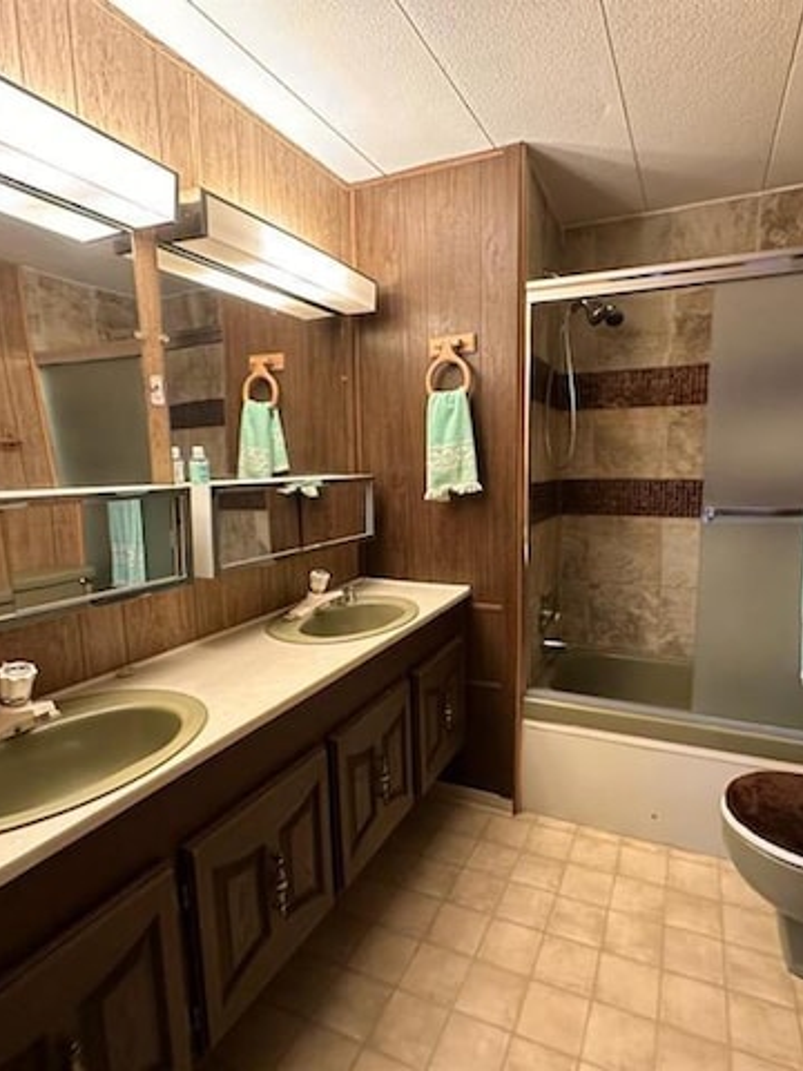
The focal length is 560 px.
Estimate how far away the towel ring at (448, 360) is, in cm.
209.0
